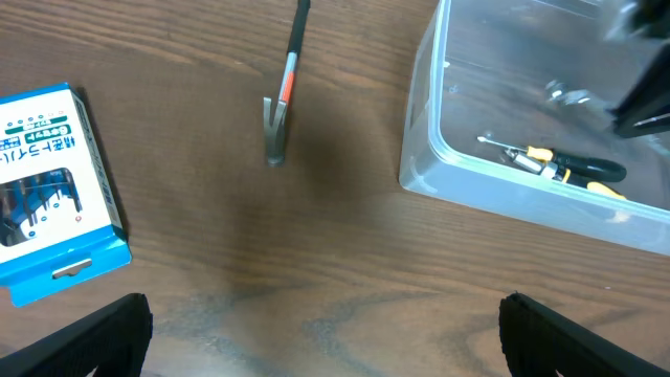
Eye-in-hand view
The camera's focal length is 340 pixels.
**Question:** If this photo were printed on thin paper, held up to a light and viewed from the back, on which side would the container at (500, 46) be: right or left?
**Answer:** Left.

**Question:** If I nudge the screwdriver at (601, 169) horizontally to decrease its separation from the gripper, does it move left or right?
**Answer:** Left.

